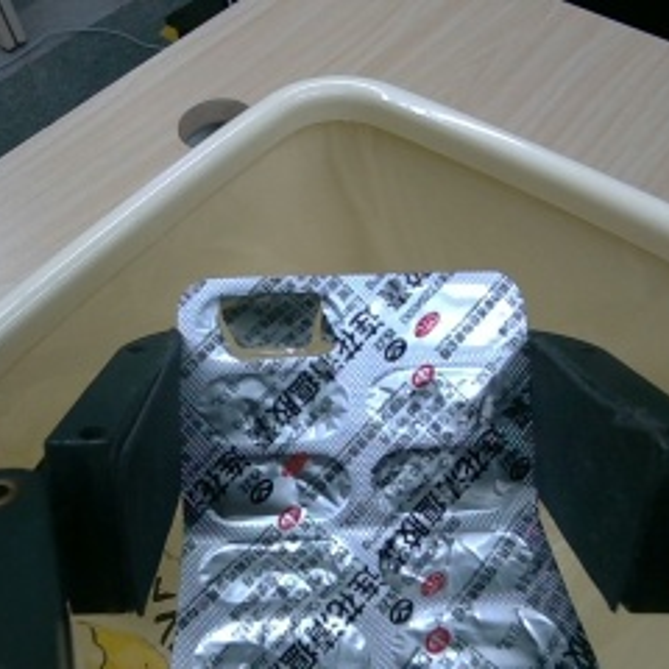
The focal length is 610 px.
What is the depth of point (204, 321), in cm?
10.1
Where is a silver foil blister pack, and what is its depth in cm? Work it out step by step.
Pixel: (369, 561)
Edge pixels: (183, 472), (532, 469)
Size in pixels = √((532 − 183)² + (472 − 469)²) = 349 px
Real size ≈ 5.5 cm
Distance from the camera = focal length × real size / size in pixels = 610 × 5.5 / 349 = 9.6 cm
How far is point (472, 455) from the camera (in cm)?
9.5
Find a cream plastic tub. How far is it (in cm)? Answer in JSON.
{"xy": [352, 179], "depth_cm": 18.5}
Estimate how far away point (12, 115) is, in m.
1.398
